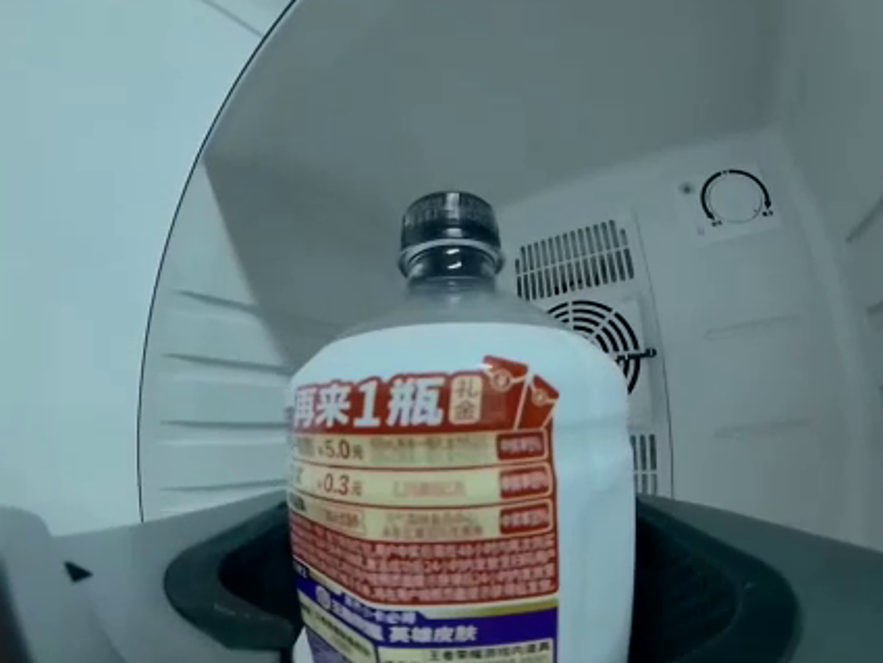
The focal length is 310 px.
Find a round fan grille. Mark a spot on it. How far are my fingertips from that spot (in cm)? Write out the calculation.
Where the fingertips would meet: pixel (442, 482), depth ≈ 10.7 cm
Round fan grille: pixel (591, 321), depth ≈ 20.3 cm
Ahead = object depth − fingertip depth = 20.3 − 10.7 = 9.6 cm
Right of the fingertips ≈ 9.4 cm
Down from the fingertips ≈ -6.2 cm
Distance = √(ahead² + right² + down²) = √(9.6² + 9.4² + (-6.2)²) = 14.8 cm
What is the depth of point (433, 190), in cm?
24.0
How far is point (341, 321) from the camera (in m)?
0.259
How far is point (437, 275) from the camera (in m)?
0.091
